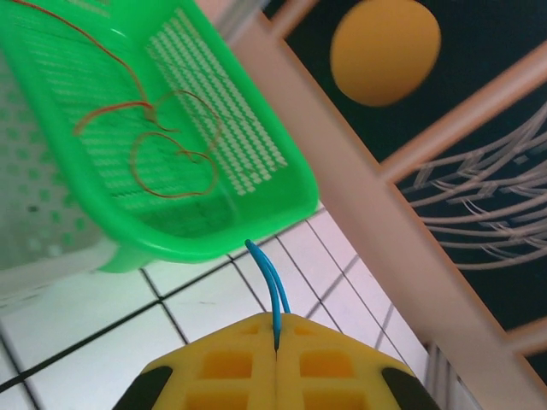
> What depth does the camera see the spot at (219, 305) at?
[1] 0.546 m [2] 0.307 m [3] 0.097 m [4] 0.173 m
2
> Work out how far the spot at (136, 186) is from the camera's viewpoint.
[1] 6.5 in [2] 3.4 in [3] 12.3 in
3
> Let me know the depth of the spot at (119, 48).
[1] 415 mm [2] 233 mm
1
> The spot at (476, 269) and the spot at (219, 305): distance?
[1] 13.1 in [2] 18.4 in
2
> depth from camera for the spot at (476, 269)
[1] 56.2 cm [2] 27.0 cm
1
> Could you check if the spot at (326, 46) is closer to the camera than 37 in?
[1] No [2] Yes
2
